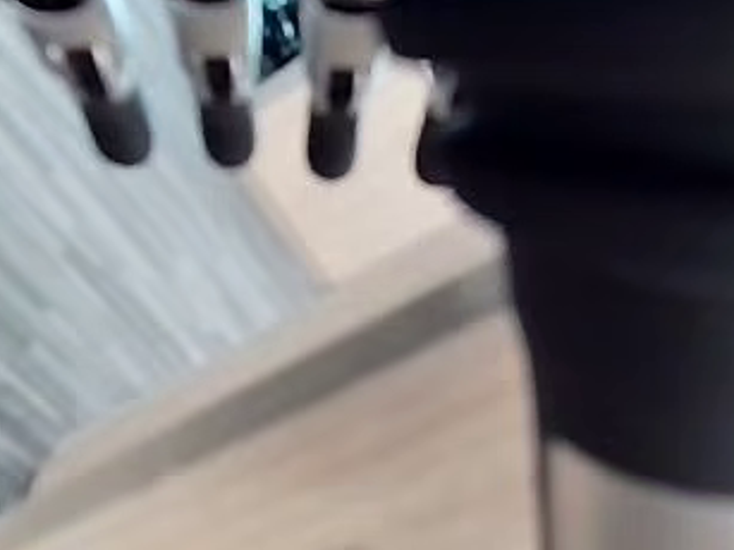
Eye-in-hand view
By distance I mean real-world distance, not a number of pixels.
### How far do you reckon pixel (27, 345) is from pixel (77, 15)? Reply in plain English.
The distance from pixel (27, 345) to pixel (77, 15) is 119.7 cm.

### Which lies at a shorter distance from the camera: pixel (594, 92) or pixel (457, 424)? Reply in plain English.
Between pixel (594, 92) and pixel (457, 424), the one closer to the camera is pixel (594, 92).

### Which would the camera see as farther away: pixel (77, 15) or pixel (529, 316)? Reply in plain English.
Measured from the camera, the farther of pixel (77, 15) and pixel (529, 316) is pixel (77, 15).

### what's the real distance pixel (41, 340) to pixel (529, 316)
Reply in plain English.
A string stretched from pixel (41, 340) to pixel (529, 316) would measure 130.4 cm.

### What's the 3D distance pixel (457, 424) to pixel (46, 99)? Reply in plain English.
The distance from pixel (457, 424) to pixel (46, 99) is 170.3 cm.

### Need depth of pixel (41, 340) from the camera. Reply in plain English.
Pixel (41, 340) appears at a camera distance of 122.9 cm.

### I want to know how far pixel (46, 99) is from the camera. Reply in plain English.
The depth of pixel (46, 99) is 160.4 cm.

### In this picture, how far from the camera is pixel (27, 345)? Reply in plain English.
Pixel (27, 345) sits 118.9 cm from the camera.

